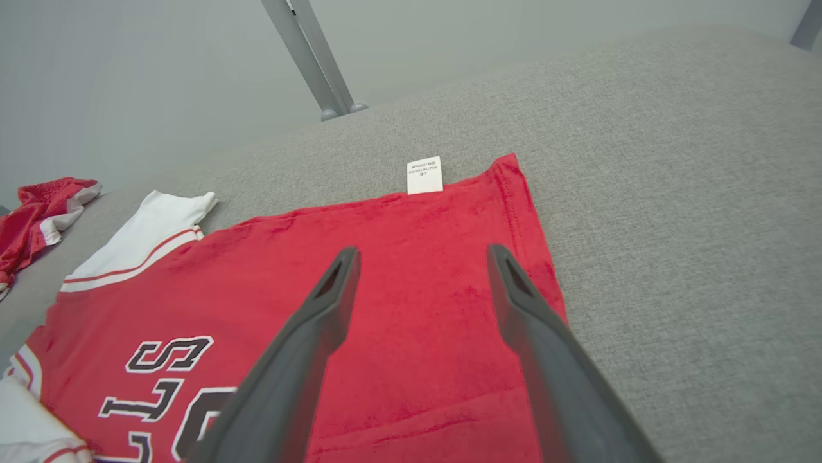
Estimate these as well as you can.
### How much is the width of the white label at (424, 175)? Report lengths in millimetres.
26 mm

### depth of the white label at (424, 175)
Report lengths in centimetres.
23.8 cm

